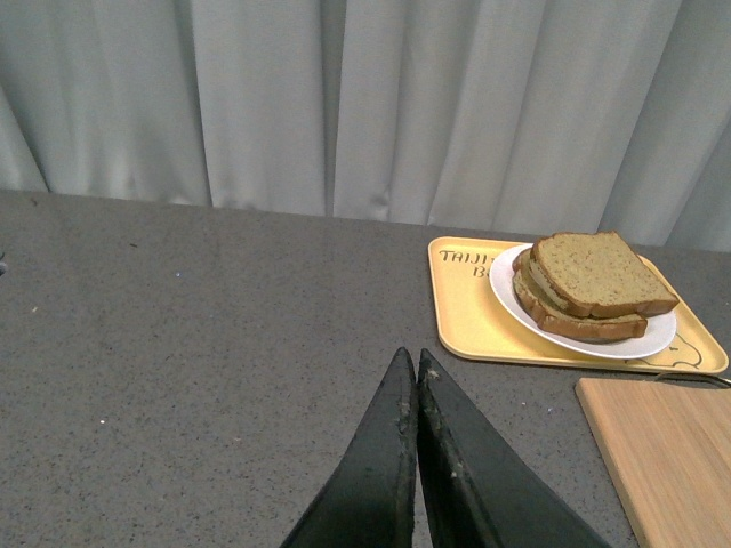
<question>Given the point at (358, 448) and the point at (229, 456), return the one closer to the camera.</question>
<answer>The point at (358, 448)</answer>
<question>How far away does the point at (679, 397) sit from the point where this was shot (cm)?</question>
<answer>42.9cm</answer>
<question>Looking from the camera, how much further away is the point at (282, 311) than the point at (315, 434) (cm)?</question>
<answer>12.9cm</answer>
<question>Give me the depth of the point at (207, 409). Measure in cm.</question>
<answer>39.6cm</answer>
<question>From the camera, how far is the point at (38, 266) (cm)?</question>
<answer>54.7cm</answer>
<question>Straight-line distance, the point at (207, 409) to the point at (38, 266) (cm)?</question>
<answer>32.7cm</answer>
